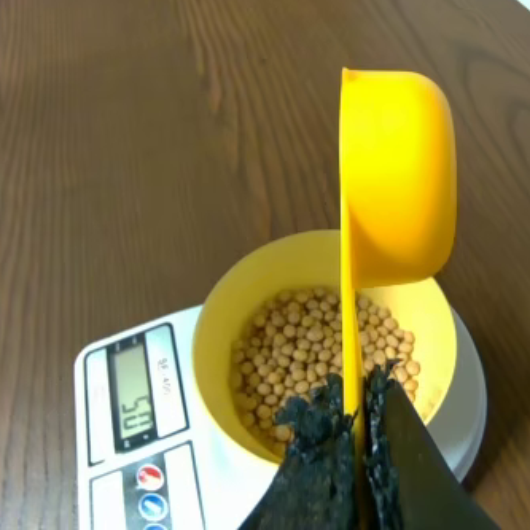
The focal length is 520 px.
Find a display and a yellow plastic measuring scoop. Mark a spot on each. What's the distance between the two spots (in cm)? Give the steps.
Display: pixel (134, 411), depth ≈ 28.3 cm
Yellow plastic measuring scoop: pixel (397, 134), depth ≈ 12.8 cm
Offset in the image plane ≈ 17.6 cm
Depth offset = 28.3 − 12.8 = 15.5 cm
Straight-line distance = √(offset in the image plane² + depth offset²) = √(17.6² + 15.5²) = 23.5 cm
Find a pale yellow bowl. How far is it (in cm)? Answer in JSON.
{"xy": [293, 265], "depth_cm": 27.8}
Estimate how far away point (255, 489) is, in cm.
25.2
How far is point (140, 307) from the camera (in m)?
0.342
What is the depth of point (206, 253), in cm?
36.7
